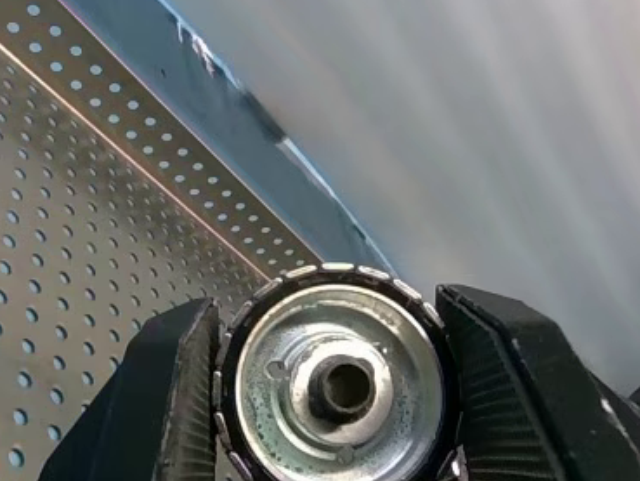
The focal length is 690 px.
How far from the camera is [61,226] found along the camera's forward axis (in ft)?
1.17

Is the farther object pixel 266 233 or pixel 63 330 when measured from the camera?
pixel 266 233

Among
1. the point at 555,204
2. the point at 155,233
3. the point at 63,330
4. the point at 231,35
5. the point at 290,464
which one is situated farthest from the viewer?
the point at 555,204

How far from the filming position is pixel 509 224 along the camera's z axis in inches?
37.44

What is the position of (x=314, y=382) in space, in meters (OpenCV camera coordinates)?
(-0.001, 0.021, 0.102)

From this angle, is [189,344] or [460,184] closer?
[189,344]

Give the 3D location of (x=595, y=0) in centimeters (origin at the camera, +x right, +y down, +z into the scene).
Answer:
(27.2, -23.7, 69.4)

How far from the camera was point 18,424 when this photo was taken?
26.2 centimetres

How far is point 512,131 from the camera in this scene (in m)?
0.83

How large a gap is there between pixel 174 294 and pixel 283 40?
38.3 cm

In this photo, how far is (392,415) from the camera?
0.10 m

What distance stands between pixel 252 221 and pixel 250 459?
0.45 m

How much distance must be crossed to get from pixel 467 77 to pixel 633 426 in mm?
731

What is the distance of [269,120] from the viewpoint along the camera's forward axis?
837mm

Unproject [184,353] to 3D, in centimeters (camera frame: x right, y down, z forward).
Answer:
(-1.7, 1.4, 8.5)

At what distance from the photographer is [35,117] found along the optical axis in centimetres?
38.7

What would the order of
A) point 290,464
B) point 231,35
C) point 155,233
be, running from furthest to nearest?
point 231,35 → point 155,233 → point 290,464

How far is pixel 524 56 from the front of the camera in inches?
29.41

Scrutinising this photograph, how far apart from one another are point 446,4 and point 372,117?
0.521 ft

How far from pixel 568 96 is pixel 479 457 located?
30.29 inches

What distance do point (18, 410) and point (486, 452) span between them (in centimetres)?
23.2

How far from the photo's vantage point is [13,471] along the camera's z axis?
9.75 inches
